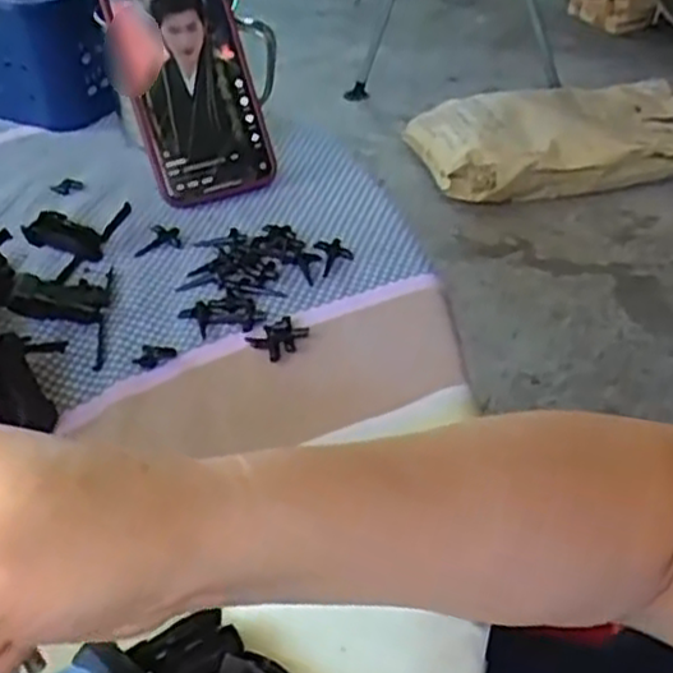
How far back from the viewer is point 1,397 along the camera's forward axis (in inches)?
14.90

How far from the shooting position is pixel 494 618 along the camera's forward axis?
0.30m

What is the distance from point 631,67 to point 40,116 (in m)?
2.39

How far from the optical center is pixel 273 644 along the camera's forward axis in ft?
0.98

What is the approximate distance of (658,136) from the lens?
7.395 ft

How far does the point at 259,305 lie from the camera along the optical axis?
45.5 cm

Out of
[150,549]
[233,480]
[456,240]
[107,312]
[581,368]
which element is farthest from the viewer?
[456,240]

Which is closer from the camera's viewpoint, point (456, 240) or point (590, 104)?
point (456, 240)

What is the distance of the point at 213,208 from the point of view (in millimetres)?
540

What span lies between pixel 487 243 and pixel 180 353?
1.67 metres

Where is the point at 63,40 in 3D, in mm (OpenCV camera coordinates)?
(-195, -211, 616)

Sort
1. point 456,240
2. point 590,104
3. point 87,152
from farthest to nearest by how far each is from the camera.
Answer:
1. point 590,104
2. point 456,240
3. point 87,152

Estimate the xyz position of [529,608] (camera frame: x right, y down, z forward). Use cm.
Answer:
(6.6, 9.3, 29.8)

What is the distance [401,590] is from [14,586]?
0.13 meters

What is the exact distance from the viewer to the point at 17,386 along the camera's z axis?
0.38m

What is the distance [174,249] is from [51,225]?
74mm

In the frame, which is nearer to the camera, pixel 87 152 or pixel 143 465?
pixel 143 465

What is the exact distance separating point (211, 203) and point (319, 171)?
0.08 metres

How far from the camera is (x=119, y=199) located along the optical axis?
1.798ft

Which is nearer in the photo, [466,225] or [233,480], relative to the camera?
[233,480]

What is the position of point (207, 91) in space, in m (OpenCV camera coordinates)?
(-0.082, -0.156, 0.553)

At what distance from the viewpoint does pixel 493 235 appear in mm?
2028

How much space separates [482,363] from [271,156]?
116.6 centimetres
